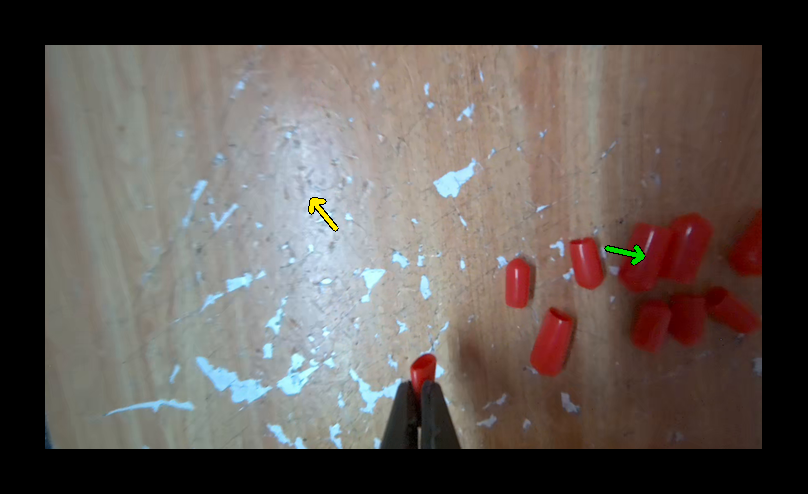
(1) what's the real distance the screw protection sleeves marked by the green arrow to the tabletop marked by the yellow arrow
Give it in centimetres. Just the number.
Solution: 13
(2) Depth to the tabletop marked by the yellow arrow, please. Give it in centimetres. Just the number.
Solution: 12
